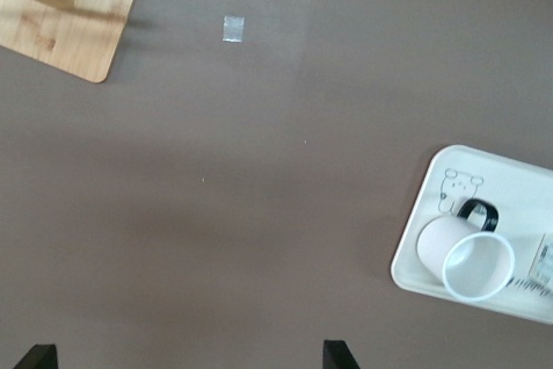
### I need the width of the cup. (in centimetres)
10

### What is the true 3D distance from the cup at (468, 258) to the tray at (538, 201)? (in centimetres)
13

